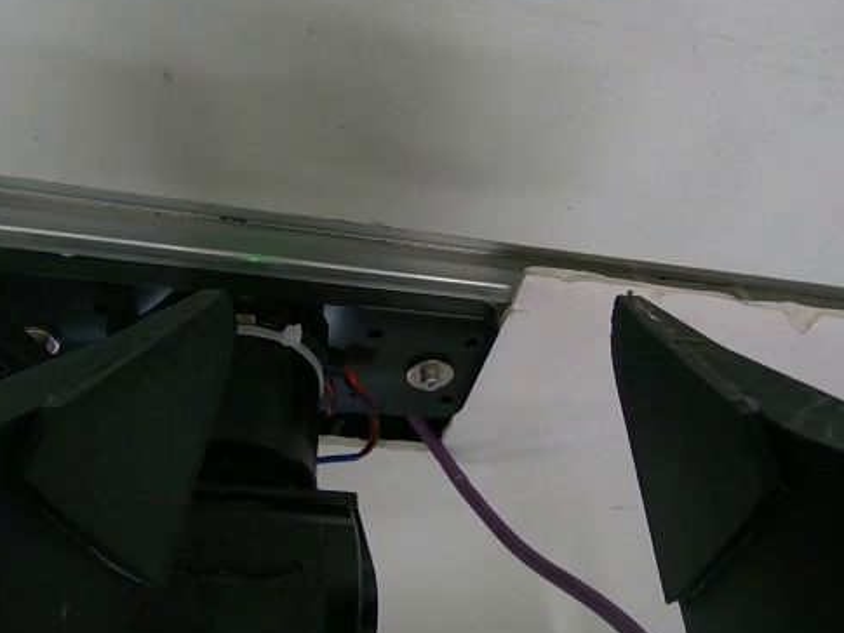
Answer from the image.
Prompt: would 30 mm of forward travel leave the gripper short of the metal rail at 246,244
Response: yes

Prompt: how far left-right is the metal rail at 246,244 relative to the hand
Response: left: 0.065 m

